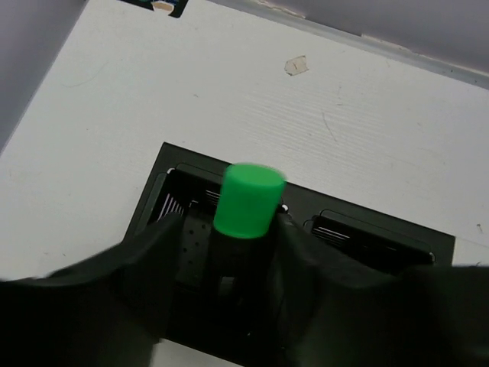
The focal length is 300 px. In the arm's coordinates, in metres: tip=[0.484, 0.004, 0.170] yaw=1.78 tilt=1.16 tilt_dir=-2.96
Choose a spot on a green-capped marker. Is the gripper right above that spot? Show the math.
Green-capped marker: pixel (252, 189)
Where the gripper would land: (227, 220)
Error right in the image ≈ 0.009 m
Error up in the image ≈ 0.008 m
Image right, in the arm's axes = (cos(yaw), sin(yaw)) = (cos(1.78), sin(1.78)) = (-0.208, 0.978)
Image up, in the arm's axes = (-sin(yaw), cos(yaw)) = (-0.978, -0.208)
Move = error right × image right + error up × image up = 0.009 × (-0.208, 0.978) + 0.008 × (-0.978, -0.208) = (-0.010, 0.007) m
New position = tip + move = (0.484, 0.004) + (-0.010, 0.007) = (0.474, 0.011) m
Distance to move = √((-0.010)² + 0.007²) = 0.012 m
Lined up (within 0.02 m)? 0.012 < 0.02, so yes
